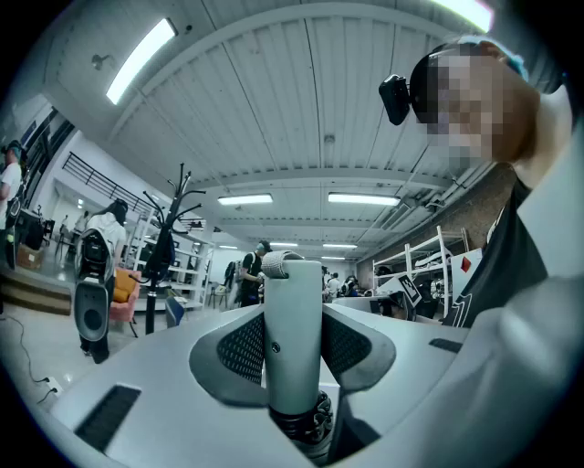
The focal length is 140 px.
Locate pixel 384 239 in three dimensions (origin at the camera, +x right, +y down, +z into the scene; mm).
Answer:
(3217, 164, 4218)

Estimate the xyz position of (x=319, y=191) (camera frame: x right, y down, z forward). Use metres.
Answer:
(0.544, -0.826, 2.511)

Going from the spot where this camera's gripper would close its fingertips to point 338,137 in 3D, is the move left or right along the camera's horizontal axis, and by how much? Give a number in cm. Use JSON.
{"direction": "right", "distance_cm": 58.2}

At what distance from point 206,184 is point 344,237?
417.3 cm

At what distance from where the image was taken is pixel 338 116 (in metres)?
1.180

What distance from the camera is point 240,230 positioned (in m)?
4.406

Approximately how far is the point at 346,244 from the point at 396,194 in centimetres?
257.4

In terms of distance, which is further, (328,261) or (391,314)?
(328,261)

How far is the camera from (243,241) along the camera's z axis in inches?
176.18

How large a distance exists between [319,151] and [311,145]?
14.3cm

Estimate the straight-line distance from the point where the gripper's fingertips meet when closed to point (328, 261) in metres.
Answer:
5.320

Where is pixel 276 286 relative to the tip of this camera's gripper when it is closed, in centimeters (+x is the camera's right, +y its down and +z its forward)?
(-1.7, -2.2, -2.8)

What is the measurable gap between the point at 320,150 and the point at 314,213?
1.818 m

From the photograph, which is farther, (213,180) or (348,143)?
(213,180)

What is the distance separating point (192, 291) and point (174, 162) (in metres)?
3.129

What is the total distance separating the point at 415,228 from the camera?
272.2cm

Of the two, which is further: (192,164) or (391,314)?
(192,164)

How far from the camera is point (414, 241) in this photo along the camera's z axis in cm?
274.7

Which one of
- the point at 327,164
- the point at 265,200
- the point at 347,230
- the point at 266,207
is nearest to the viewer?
the point at 327,164

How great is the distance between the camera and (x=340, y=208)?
3015 mm

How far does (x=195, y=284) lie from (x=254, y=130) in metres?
3.815

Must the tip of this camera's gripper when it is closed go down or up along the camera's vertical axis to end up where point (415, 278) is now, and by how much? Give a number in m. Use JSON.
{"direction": "down", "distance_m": 0.790}

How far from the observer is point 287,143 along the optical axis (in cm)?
163.4

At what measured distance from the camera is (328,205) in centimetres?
293.6

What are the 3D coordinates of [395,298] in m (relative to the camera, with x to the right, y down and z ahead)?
(0.177, 0.107, 0.189)

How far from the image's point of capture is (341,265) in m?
5.047

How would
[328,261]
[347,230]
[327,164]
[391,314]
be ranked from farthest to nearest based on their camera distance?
[328,261] → [347,230] → [327,164] → [391,314]
